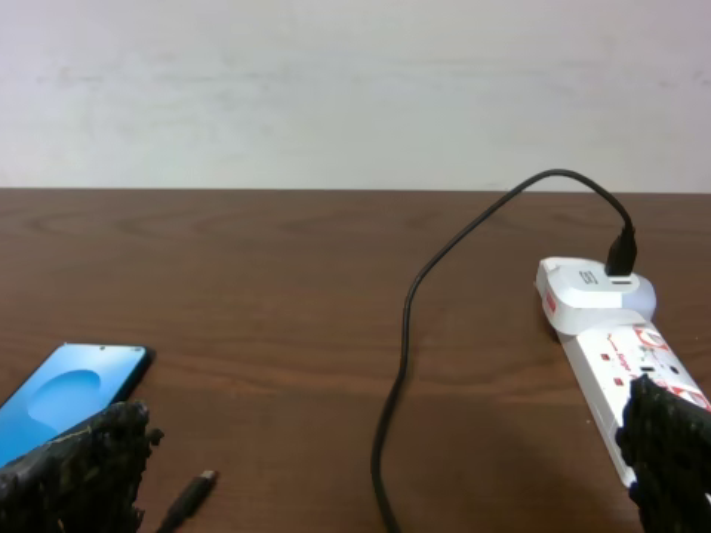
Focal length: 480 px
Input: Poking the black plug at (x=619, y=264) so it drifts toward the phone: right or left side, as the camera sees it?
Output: right
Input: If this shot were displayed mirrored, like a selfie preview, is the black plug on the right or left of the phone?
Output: left
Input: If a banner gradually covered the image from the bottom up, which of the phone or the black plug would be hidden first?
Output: the phone
